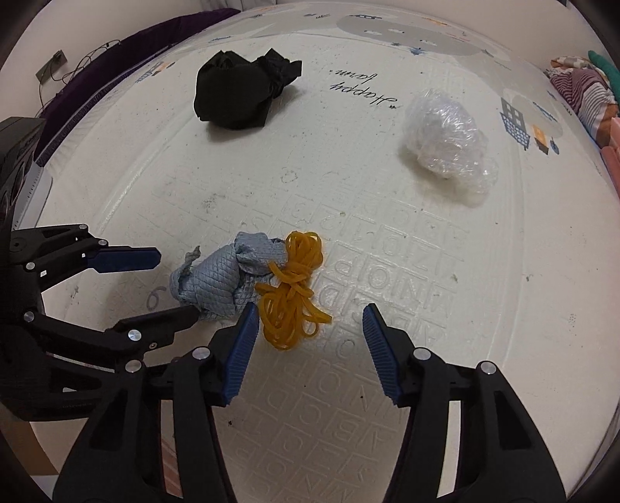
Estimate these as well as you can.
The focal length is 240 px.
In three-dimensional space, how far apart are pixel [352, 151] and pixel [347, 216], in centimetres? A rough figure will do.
Approximately 7cm
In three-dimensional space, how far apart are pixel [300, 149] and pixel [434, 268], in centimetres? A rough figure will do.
Approximately 15cm
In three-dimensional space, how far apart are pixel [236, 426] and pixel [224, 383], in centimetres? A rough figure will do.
Approximately 9cm
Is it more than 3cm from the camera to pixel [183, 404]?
Yes
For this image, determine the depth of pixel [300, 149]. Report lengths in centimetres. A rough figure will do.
Approximately 20cm
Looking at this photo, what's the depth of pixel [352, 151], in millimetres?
Approximately 194mm
